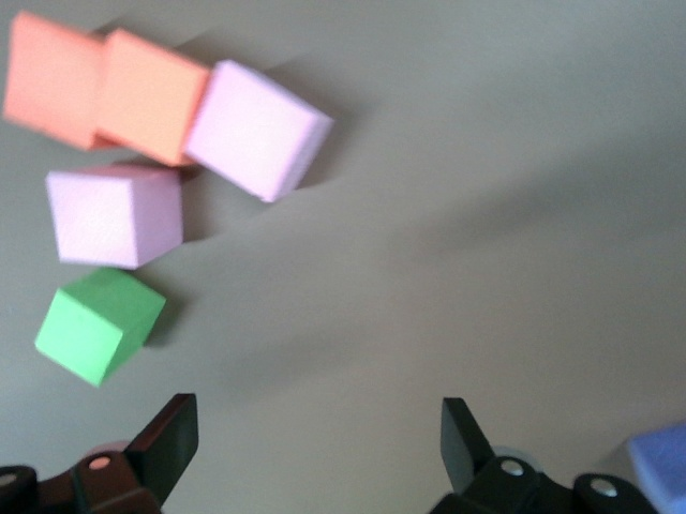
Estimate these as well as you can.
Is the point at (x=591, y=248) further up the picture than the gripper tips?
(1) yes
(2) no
(1) yes
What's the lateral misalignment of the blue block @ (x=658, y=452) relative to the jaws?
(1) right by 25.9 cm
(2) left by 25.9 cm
(1) right by 25.9 cm
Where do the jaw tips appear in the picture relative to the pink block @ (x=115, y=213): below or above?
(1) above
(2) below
(2) below
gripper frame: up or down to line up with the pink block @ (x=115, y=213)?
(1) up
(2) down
(1) up
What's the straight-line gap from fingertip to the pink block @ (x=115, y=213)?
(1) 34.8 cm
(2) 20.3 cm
(2) 20.3 cm
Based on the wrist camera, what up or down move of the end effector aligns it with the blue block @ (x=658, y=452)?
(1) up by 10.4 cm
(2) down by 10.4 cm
(2) down by 10.4 cm
